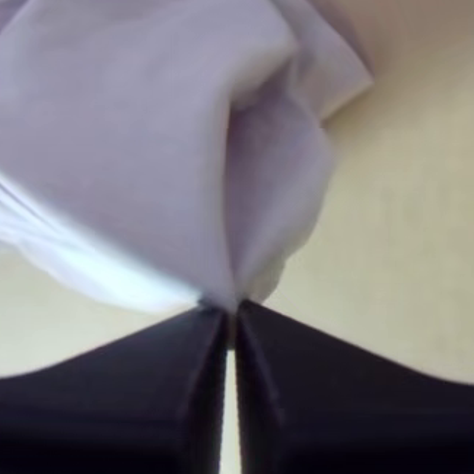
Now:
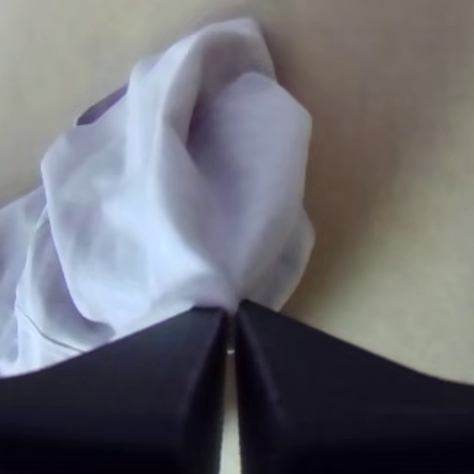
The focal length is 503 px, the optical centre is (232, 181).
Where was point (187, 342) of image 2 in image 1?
on the gripper
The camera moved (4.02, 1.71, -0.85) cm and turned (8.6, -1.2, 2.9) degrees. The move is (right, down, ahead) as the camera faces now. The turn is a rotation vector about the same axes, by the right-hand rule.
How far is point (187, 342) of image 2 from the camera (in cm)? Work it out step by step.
Match in image 1: it moves with the camera, so can't triangulate
Depth by eye: about 7.5 cm
